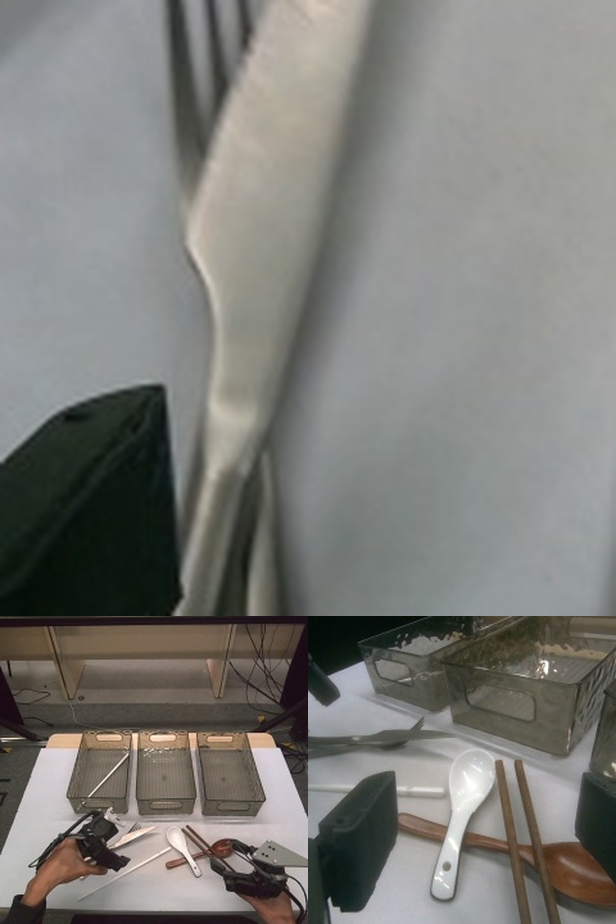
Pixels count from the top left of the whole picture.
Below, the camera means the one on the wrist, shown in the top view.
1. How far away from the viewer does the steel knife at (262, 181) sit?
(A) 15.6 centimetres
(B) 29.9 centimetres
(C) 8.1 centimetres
A
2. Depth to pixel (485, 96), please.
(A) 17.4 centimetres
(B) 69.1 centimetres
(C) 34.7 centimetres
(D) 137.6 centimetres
A
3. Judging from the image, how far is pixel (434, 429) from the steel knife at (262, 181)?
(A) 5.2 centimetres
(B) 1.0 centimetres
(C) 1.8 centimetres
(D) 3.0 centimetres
A
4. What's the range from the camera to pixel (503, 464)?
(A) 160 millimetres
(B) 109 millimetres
A
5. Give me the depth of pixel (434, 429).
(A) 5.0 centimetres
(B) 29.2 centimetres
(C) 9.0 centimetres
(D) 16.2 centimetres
D
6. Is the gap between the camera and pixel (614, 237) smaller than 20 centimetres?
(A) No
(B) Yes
B
